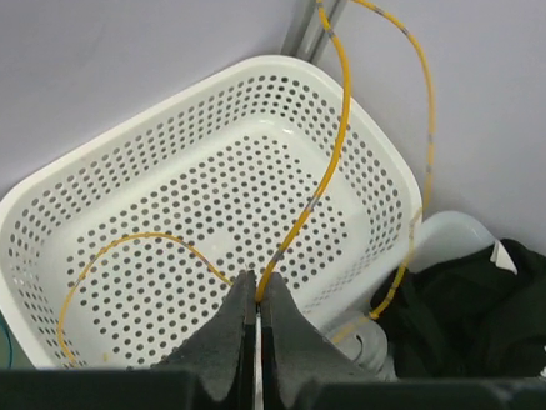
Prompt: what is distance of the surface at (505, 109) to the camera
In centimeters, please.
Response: 38.0 cm

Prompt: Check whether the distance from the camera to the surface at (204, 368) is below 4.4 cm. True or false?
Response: false

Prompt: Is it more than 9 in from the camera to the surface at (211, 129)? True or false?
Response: true

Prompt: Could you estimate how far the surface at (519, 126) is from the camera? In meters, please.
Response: 0.379 m

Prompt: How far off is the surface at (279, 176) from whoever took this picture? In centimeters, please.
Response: 53.1 cm

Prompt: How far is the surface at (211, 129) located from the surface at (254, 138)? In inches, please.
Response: 2.0 in

